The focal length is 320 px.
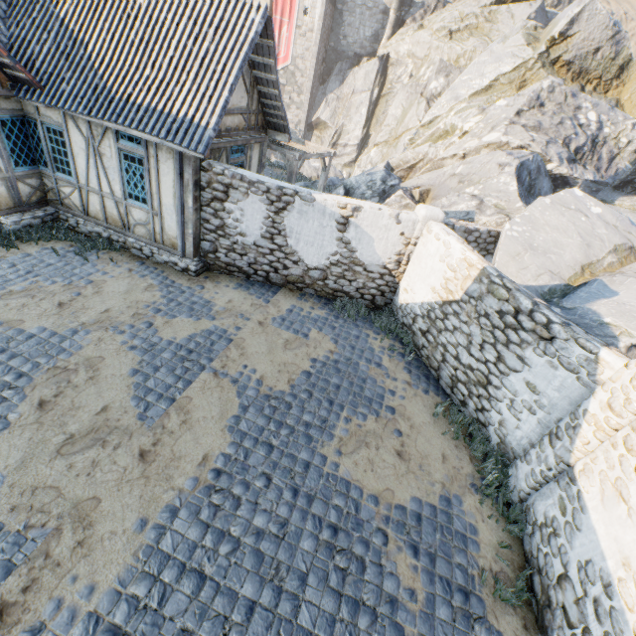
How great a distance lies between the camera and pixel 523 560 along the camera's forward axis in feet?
16.6

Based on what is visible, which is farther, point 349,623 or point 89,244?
point 89,244

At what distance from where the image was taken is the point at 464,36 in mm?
27625

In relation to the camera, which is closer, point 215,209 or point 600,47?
point 215,209

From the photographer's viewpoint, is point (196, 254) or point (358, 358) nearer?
point (358, 358)

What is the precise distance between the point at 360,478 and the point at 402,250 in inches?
234

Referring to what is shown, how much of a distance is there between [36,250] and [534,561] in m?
12.8

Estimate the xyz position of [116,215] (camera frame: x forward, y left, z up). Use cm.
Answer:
(918, 581, 297)

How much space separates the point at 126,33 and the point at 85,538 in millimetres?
10256

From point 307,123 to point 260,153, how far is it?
105 ft

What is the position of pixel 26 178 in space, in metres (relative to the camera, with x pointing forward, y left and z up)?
(8.99, 8.25, 3.95)

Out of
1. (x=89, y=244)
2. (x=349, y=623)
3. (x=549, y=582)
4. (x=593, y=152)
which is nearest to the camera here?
(x=349, y=623)

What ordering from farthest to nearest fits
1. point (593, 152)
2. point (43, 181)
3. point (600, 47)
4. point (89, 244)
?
point (600, 47) > point (593, 152) > point (43, 181) > point (89, 244)

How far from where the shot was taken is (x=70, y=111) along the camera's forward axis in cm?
750

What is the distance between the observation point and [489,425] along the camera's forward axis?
21.9ft

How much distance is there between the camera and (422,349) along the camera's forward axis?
8.52m

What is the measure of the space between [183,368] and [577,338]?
714cm

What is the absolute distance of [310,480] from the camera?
5.32 m

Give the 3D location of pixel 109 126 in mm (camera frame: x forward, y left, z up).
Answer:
(7395, 4841, 4448)

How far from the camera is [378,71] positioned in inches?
1270

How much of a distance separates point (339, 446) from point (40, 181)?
11.2 m

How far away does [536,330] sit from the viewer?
5.74 m

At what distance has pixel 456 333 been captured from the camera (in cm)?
745
